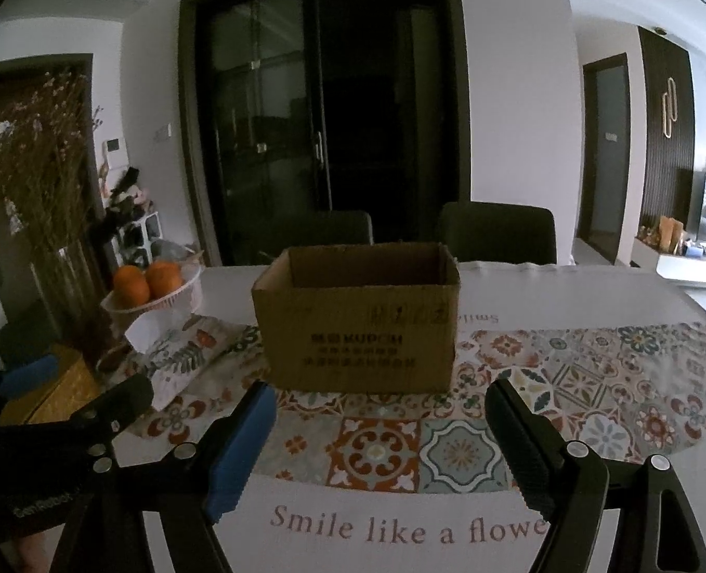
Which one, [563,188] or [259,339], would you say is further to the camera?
[563,188]

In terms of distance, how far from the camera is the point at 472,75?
1166 millimetres

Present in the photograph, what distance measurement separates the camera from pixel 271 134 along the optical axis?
5.167 feet

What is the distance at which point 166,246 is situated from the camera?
5.655 feet

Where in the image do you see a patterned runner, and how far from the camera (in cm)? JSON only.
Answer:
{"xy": [583, 383], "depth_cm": 34.1}

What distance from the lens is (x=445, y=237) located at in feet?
3.00

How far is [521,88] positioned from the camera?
1.14 meters

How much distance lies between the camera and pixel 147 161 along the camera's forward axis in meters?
1.63

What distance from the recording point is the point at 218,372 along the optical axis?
457 mm

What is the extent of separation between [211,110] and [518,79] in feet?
5.40

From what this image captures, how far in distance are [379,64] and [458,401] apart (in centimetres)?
165.2

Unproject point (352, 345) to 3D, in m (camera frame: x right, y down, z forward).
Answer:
(-0.001, 0.066, 0.358)

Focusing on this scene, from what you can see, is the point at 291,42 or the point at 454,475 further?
the point at 291,42

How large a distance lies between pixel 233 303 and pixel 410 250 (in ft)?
1.36

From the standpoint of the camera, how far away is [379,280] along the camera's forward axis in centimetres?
47.3

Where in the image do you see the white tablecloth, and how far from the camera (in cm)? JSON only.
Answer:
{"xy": [375, 565], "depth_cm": 19.3}

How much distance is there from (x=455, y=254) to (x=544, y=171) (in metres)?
0.88

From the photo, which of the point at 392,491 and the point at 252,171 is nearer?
the point at 392,491

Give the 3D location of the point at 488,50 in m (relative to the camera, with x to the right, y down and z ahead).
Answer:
(0.595, -1.109, 1.091)
